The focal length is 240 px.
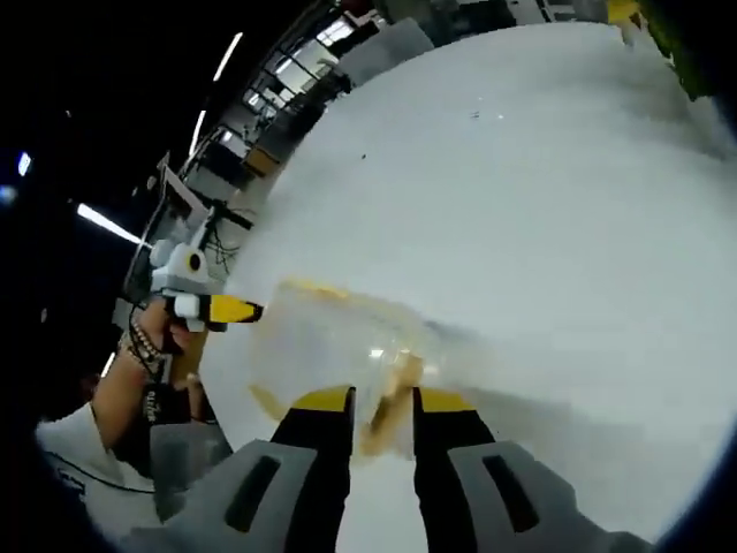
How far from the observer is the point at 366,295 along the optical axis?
10.28 inches

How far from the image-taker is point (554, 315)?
0.459 feet

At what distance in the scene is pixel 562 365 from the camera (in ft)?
0.40

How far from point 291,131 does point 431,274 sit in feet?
18.01

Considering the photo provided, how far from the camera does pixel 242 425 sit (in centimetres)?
31.4

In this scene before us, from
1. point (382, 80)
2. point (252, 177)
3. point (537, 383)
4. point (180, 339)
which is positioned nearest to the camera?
point (537, 383)

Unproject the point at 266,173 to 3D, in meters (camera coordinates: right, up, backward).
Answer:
(-2.340, 2.254, -4.401)

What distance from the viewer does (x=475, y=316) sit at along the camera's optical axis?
180 millimetres

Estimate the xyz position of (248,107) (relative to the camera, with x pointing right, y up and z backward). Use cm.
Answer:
(-301.9, 402.3, -401.7)

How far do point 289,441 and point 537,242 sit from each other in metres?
0.21

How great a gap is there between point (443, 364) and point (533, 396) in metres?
0.08

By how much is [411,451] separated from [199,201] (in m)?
0.82

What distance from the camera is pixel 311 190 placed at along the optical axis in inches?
19.52

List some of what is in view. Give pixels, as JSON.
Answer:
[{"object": "container", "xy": [340, 346]}]

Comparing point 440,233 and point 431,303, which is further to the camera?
point 440,233

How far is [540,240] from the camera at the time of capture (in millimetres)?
165

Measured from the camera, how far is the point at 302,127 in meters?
4.22

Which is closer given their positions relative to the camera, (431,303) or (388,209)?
(431,303)
